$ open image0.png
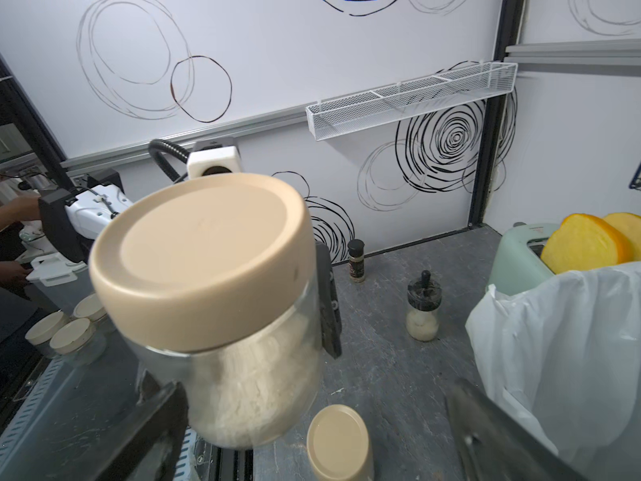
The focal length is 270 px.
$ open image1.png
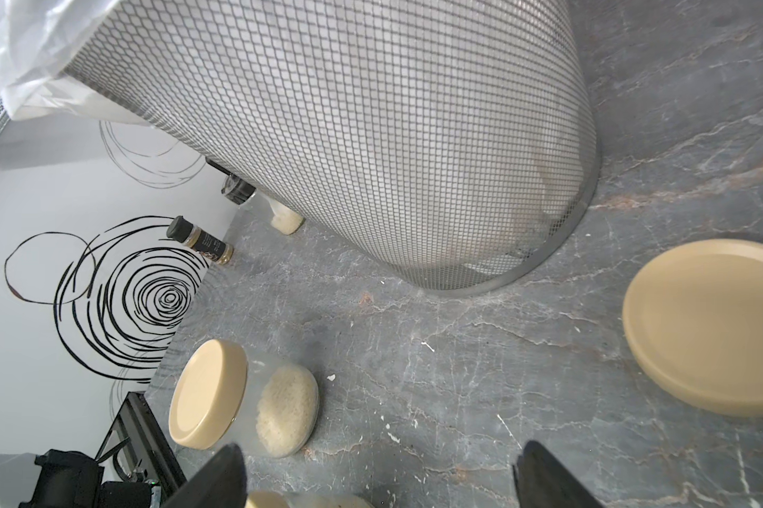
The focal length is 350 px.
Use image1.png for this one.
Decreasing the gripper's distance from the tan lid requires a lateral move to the right.
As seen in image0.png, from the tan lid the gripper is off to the right.
